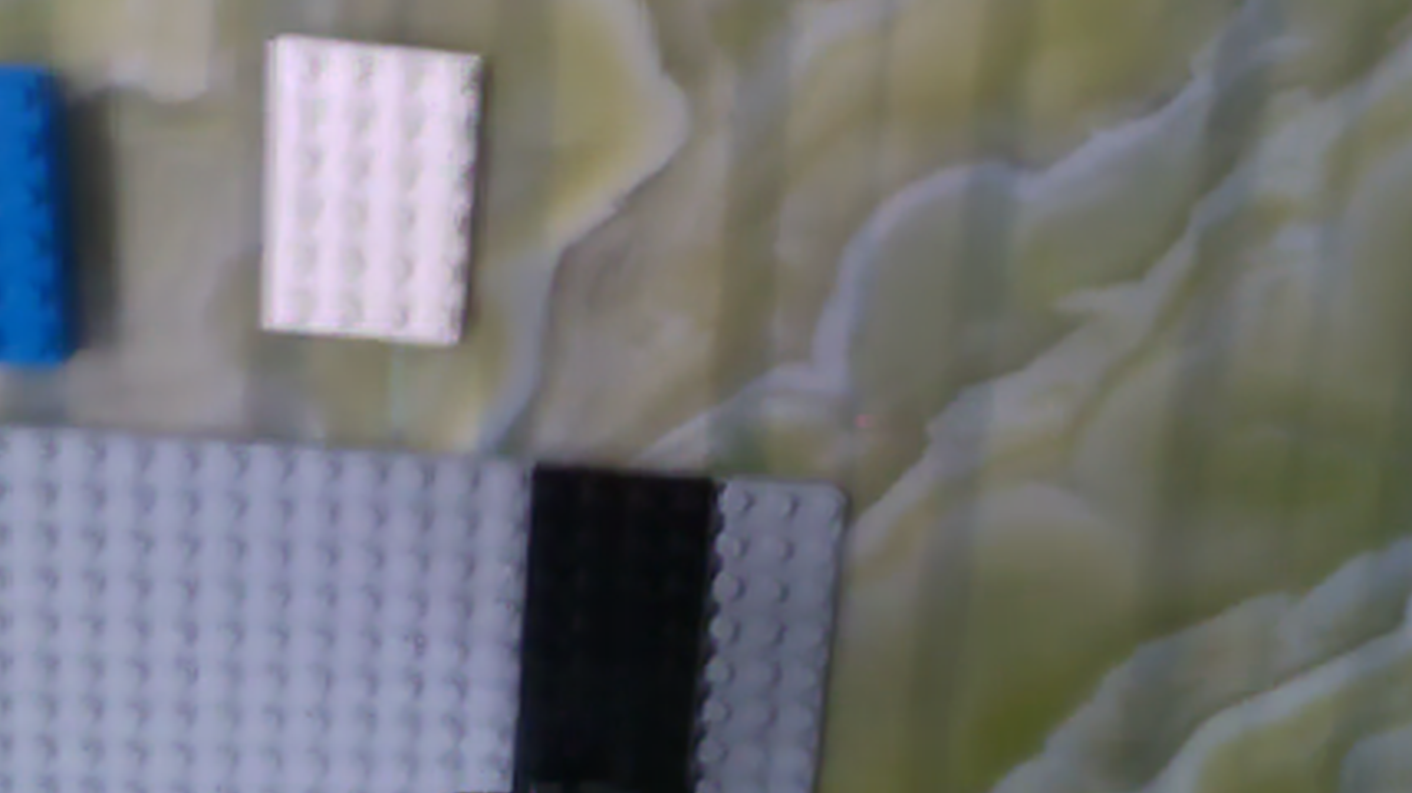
<question>Moving the blue block near (1, 100) horizontally to reach the wider white block near (373, 103): right or left? Return JSON.</question>
<answer>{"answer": "right"}</answer>
<question>Is a finger opening of 7.3 centimeters too small for the wider white block near (373, 103)? Return JSON.</question>
<answer>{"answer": false}</answer>
